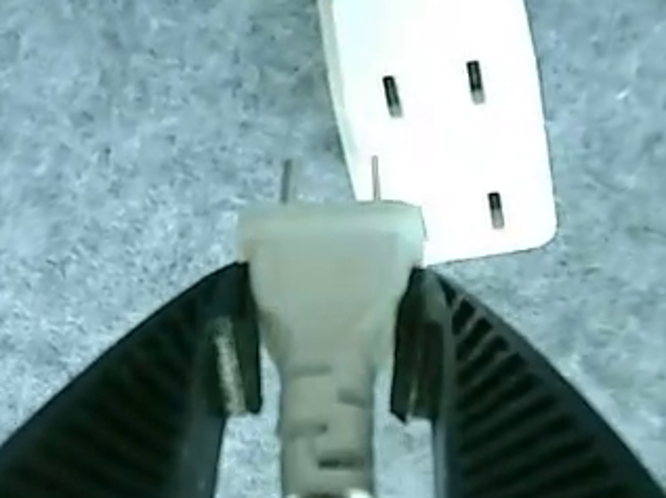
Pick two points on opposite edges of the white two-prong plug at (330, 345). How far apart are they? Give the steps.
True size ≈ 3.6 cm
Edge pixels: (330, 204), (330, 496)
Size in pixels = 496 − 204 = 292 px
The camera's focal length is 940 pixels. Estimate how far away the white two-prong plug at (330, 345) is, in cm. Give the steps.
Distance = focal length × true size ÷ size in pixels = 940 × 3.6 ÷ 292 = 11.6 cm
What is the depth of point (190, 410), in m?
0.100
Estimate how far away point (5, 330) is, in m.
0.189
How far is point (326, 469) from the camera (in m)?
0.108
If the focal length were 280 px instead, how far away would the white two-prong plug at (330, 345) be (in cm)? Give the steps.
Distance = focal length × true size ÷ size in pixels = 280 × 3.6 ÷ 292 = 3.5 cm
